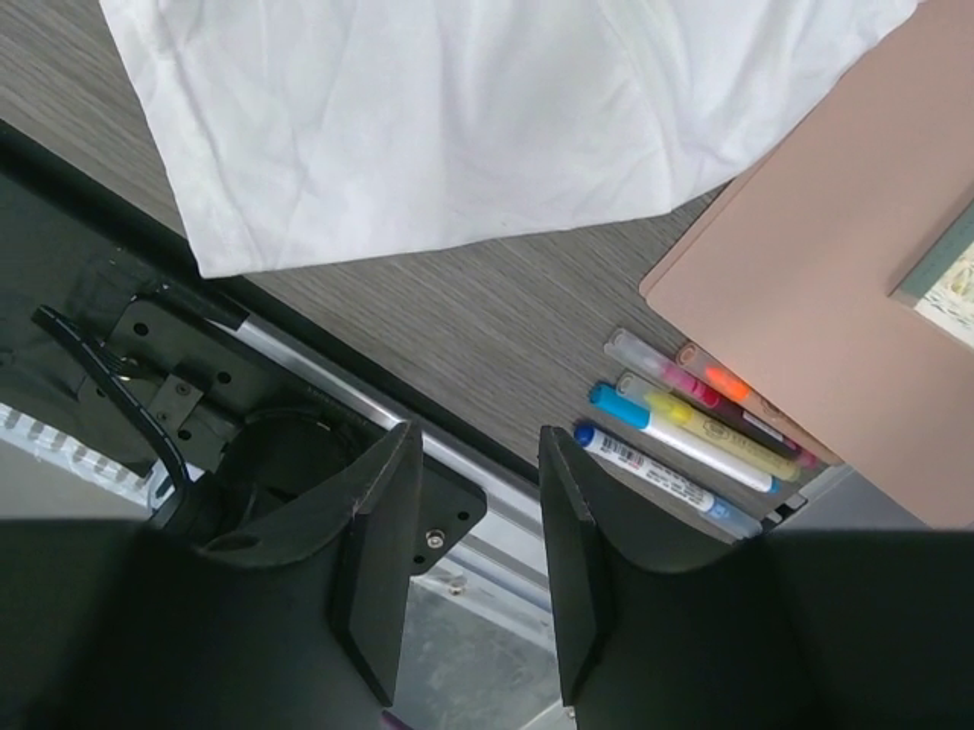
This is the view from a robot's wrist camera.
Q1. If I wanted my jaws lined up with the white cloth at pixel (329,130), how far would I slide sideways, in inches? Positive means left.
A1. 2.4

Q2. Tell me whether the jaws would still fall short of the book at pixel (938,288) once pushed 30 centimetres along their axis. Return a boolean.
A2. false

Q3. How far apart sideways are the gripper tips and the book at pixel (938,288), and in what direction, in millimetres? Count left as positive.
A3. -192

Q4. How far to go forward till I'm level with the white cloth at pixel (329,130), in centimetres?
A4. 13.6

